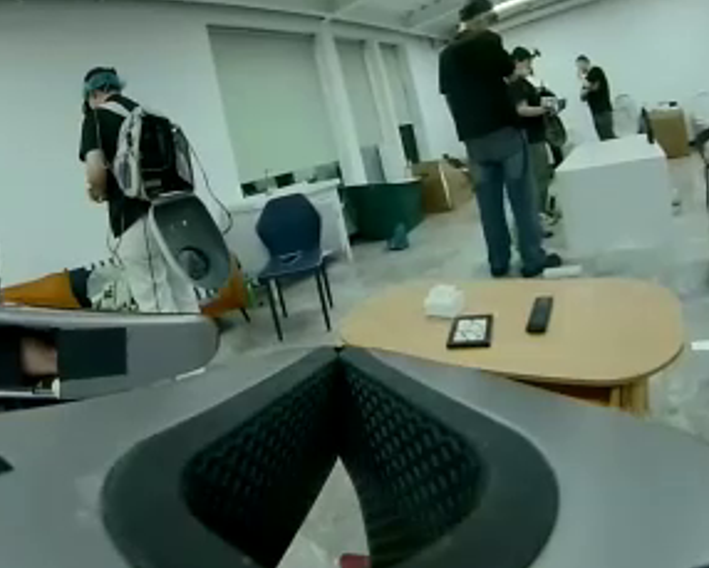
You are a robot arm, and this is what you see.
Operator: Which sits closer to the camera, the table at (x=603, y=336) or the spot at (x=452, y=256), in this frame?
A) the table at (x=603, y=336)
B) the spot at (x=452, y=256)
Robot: A) the table at (x=603, y=336)
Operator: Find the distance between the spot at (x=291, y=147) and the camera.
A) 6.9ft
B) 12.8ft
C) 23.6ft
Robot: B) 12.8ft
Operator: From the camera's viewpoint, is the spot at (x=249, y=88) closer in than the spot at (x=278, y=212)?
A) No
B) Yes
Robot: A) No
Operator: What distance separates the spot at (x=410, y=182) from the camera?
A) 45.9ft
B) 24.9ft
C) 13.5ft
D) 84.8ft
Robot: C) 13.5ft
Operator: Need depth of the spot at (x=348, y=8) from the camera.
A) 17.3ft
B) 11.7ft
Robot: B) 11.7ft
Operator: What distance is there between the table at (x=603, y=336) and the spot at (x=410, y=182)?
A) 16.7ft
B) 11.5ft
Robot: B) 11.5ft
